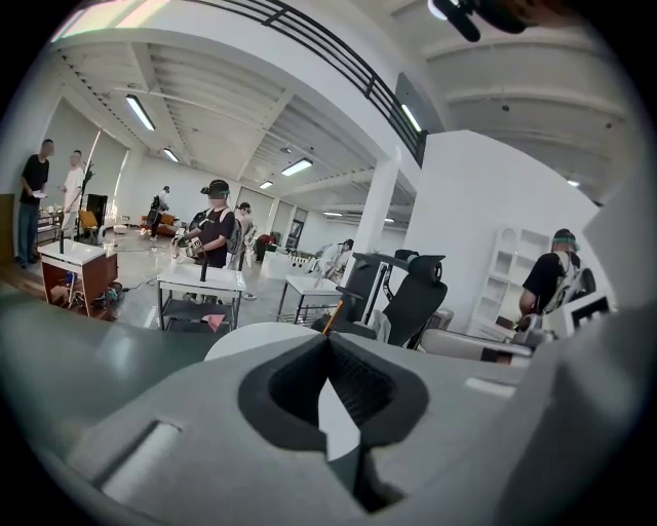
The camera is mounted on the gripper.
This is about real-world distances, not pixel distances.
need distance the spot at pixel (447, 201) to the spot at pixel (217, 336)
338 cm
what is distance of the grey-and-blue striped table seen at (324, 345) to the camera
not visible
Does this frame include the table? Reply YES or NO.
YES
